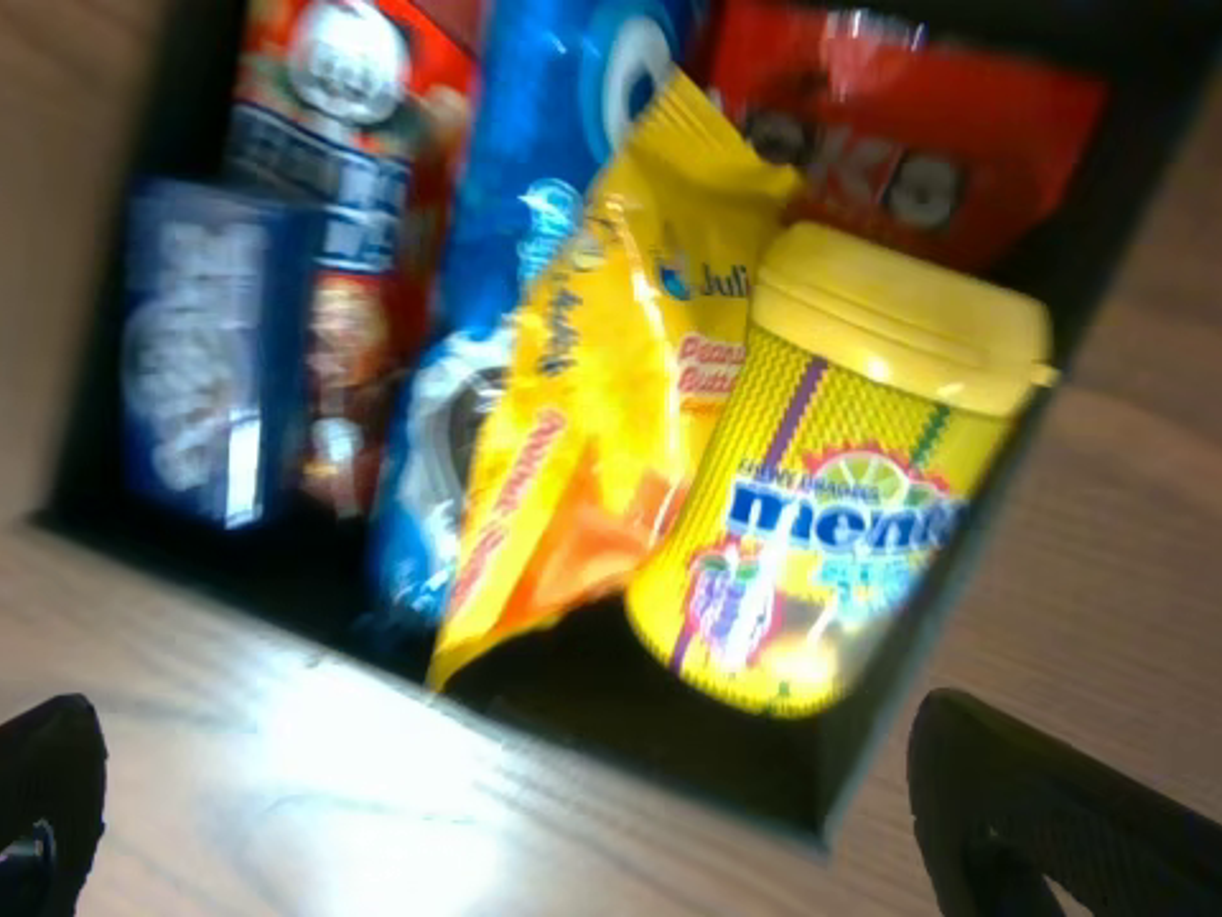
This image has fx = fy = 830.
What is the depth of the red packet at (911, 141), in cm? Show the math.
Physical size: about 7.8 cm
Opposite edges: (711, 85), (1067, 185)
Size in pixels = sqrt((1067 - 711)^2 + (185 - 85)^2) = 370 px
Depth = focal length * physical size / size in pixels = 830 * 7.8 / 370 = 17.5 cm
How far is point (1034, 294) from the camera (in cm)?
17.0
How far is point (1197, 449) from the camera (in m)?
0.220
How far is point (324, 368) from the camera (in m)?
0.197
